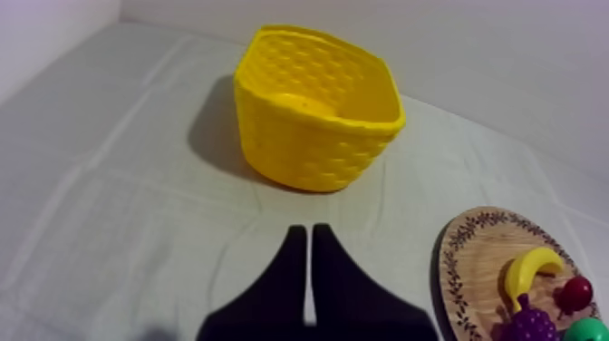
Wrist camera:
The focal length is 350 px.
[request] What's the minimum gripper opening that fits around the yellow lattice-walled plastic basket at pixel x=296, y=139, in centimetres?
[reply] Around 17.4 centimetres, I'd say.
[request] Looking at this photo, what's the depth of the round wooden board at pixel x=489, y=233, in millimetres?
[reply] It's roughly 439 millimetres from the lens.
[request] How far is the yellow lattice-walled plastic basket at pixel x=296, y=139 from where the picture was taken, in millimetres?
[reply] Maybe 353 millimetres.
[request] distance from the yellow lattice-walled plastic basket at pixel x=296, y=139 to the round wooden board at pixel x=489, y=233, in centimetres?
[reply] Roughly 30.6 centimetres.
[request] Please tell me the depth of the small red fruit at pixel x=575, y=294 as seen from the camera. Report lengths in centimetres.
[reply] It's 35.2 centimetres away.
